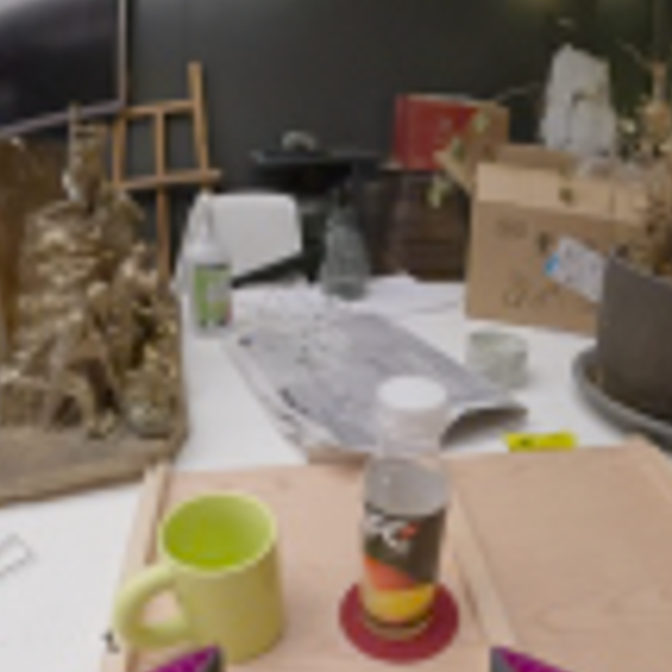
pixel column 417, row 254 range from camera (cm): 218
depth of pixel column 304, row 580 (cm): 40
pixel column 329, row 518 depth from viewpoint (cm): 48
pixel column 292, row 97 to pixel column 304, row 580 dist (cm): 230
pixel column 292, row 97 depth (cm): 230
